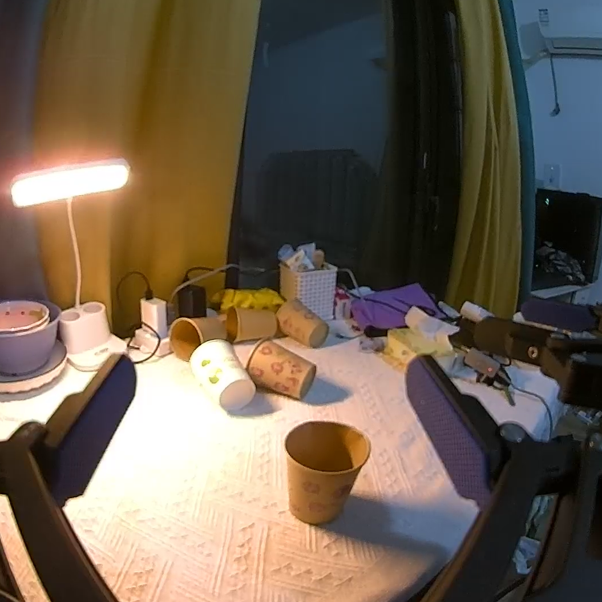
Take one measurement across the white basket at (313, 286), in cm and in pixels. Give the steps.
True size ≈ 11.7 cm
Edges: (280, 289), (334, 291)
Size in the image = √((334 - 280)² + (291 - 289)²) = 54 px
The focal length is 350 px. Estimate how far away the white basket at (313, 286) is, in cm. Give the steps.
Distance = focal length × true size / size in the image = 350 × 11.7 / 54 = 75.8 cm
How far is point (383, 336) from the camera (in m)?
0.650
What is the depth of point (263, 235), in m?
0.902
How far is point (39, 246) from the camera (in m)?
0.475
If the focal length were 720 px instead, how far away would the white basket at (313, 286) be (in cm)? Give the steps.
Distance = focal length × true size / size in the image = 720 × 11.7 / 54 = 156.0 cm
